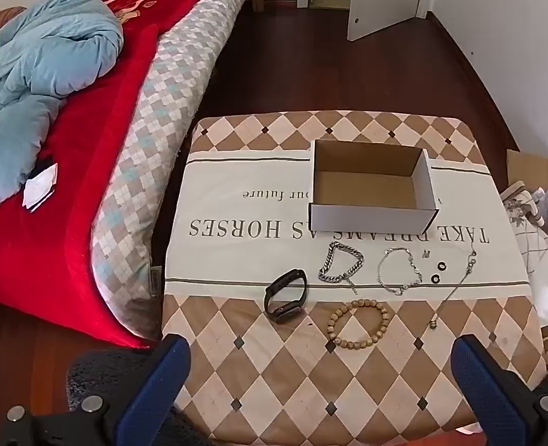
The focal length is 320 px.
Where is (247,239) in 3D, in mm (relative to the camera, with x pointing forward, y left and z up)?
(472, 40, -24)

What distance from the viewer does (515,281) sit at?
39.1 centimetres

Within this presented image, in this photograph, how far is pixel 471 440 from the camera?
595mm

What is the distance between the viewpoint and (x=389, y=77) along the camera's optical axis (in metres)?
1.38

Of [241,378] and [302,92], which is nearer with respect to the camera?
[241,378]

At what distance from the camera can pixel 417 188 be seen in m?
0.47

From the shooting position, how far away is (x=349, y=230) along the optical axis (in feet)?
1.50

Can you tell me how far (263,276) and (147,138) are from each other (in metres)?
0.38

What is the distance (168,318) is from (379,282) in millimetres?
302

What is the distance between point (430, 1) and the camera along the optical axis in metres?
1.66

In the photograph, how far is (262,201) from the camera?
50.3 centimetres

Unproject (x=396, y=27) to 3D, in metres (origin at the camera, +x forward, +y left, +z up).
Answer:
(1.699, -0.751, 1.322)

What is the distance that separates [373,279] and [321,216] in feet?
0.38

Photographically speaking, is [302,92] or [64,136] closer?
[64,136]

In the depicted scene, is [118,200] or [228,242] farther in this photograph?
[118,200]

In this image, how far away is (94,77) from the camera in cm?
63.8

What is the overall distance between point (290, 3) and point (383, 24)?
0.69m

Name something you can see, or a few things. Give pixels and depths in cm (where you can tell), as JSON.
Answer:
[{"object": "black smart band", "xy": [286, 294]}, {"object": "bed", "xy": [75, 140], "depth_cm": 56.3}, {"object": "wooden bead bracelet", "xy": [359, 322]}, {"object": "thin silver bracelet", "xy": [399, 269]}, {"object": "long thin necklace", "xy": [456, 288]}, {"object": "empty white cardboard box", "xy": [371, 184], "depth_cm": 50.2}]
